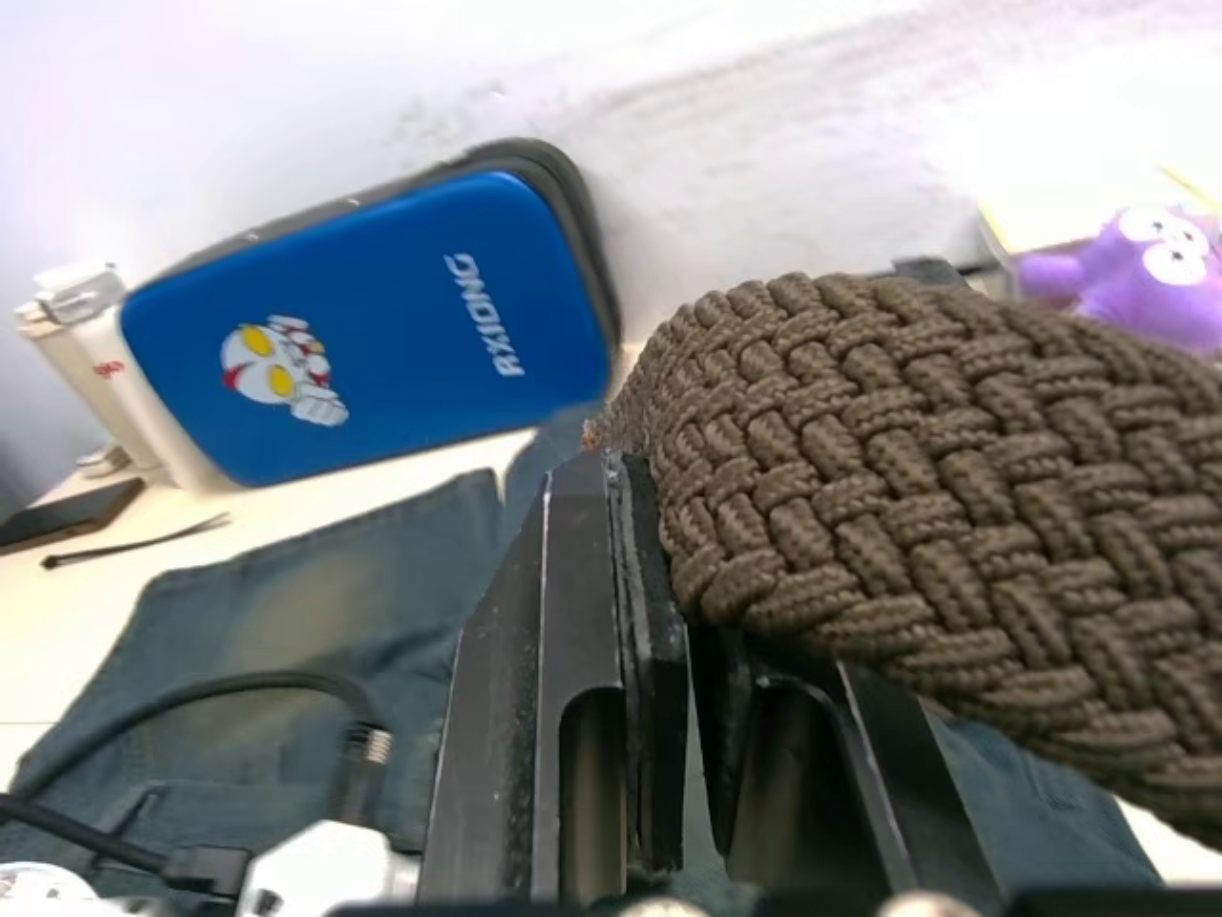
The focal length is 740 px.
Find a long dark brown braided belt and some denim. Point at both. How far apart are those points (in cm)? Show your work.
Long dark brown braided belt: pixel (944, 488), depth: about 5.7 cm
Denim: pixel (384, 631), depth: about 44.0 cm
Offset in the image plane: about 18.7 cm
Depth offset = 44.0 - 5.7 = 38.3 cm
Straight-line distance = sqrt(offset in the image plane^2 + depth offset^2) = sqrt(18.7^2 + 38.3^2) = 42.6 cm
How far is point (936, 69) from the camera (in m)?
0.55
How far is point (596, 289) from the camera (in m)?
0.59
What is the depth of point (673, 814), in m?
0.07
